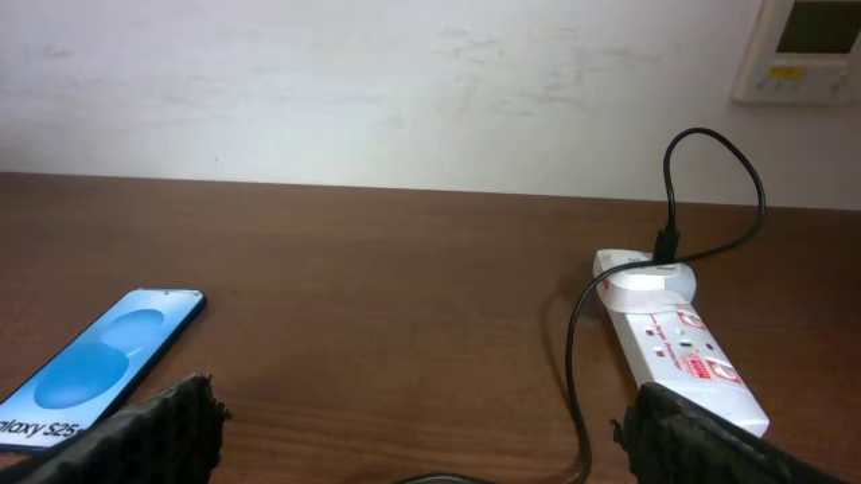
### Along the gripper's forward direction, how far do the fingertips have left to the phone, in inches? Format: JSON
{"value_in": 6.2}

### Give me the depth of the white adapter at 674,354. Measure in inches. Format: JSON
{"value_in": 12.1}

